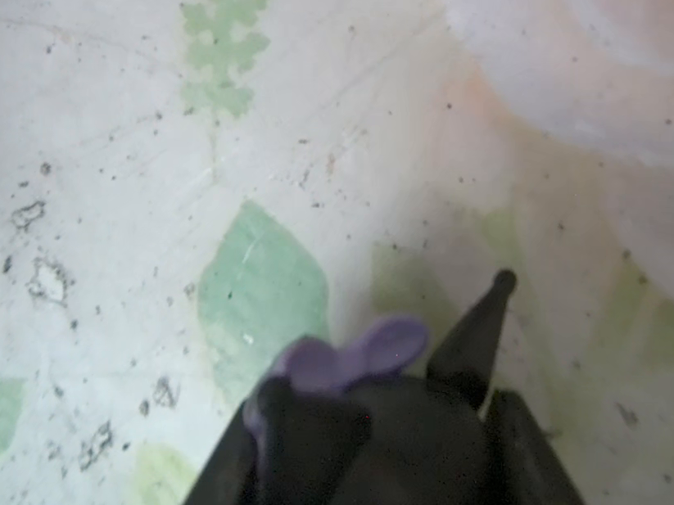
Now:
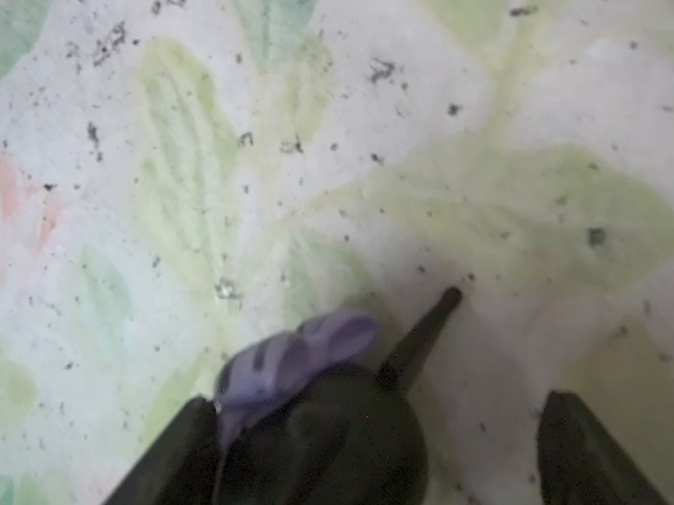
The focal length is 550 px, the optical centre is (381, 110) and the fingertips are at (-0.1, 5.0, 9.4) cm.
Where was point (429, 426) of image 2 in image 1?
out of view
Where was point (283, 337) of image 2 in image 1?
out of view
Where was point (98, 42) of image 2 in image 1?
[83, 443]
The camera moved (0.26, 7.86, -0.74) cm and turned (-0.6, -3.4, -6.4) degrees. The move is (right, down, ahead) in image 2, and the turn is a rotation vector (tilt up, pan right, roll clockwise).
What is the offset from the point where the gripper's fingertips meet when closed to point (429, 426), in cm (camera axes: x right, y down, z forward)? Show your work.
In image 1: out of view, so can't triangulate
Estimated depth ≈ 11.1 cm
Right of the camera ≈ 1.0 cm
Down from the camera ≈ 5.9 cm
From the fingertips = (right, down, depth) - fingertips = (1.0, 5.9, 11.1) - (-0.1, 5.0, 9.4) = (1.1, 0.9, 1.7) cm
Between the fingers? maybe
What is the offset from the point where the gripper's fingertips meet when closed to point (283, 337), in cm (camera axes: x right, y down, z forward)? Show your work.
In image 1: out of view, so can't triangulate
Estimated depth ≈ 9.1 cm
Right of the camera ≈ -1.6 cm
Down from the camera ≈ 3.5 cm
From the fingertips = (right, down, depth) - fingertips = (-1.6, 3.5, 9.1) - (-0.1, 5.0, 9.4) = (-1.5, -1.5, -0.3) cm
Between the fingers? maybe
